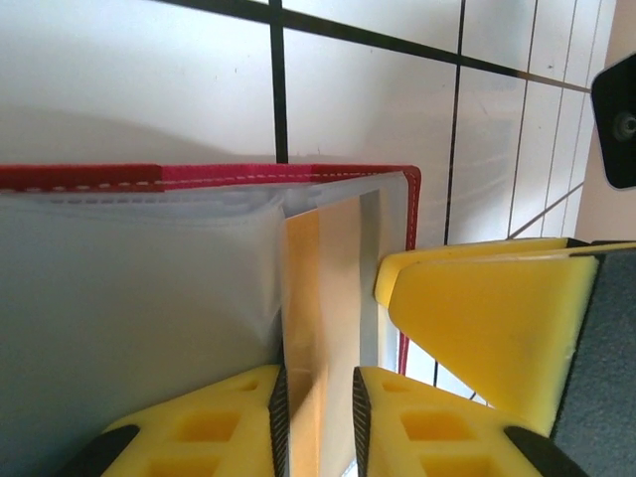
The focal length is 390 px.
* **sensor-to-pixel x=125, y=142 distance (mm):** 67
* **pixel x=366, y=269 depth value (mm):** 123
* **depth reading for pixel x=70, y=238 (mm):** 60
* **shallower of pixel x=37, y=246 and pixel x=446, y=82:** pixel x=37, y=246
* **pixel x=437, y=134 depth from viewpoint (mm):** 154
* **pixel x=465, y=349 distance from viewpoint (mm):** 81
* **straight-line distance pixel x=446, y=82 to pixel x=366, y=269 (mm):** 84
